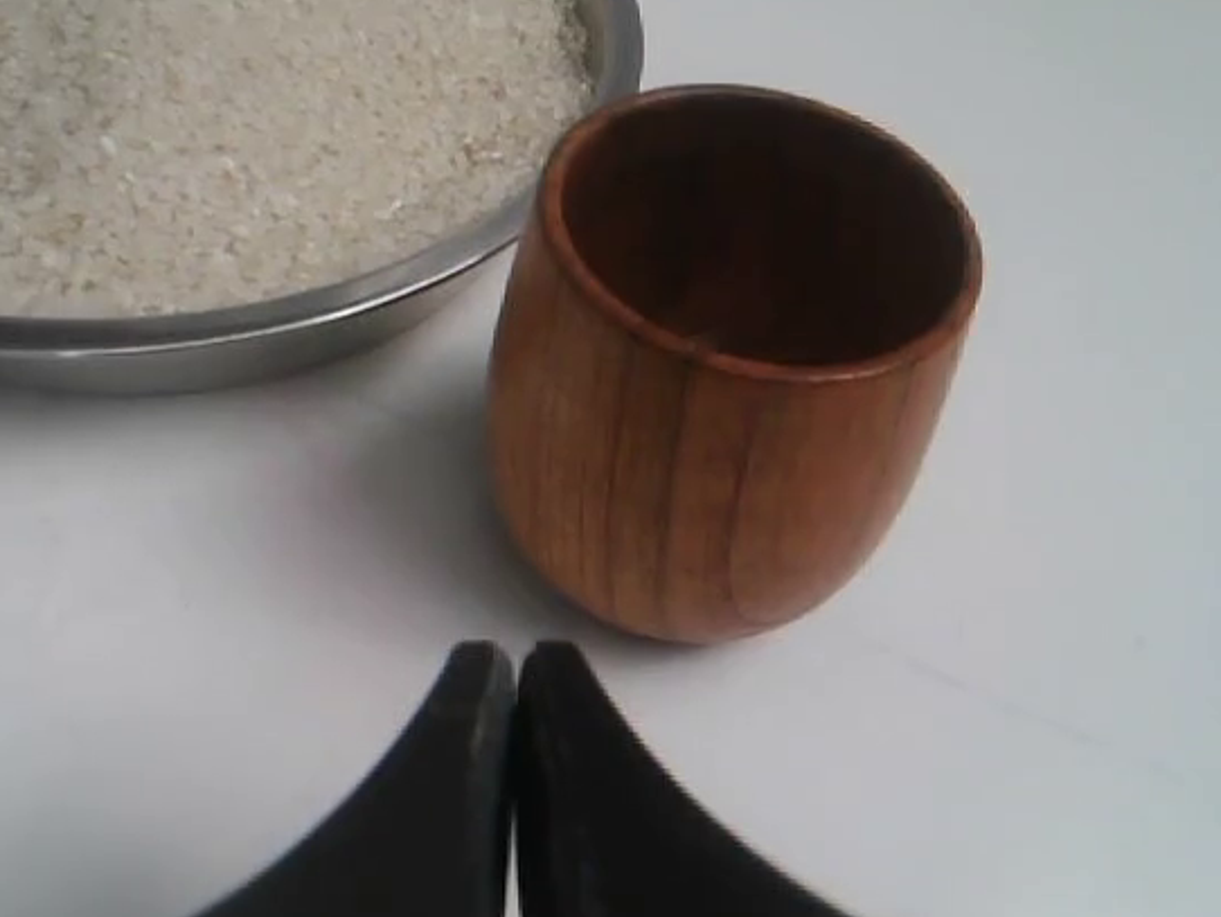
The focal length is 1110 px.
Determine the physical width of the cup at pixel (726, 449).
roughly 6.8 cm
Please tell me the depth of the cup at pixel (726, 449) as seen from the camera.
roughly 15.5 cm
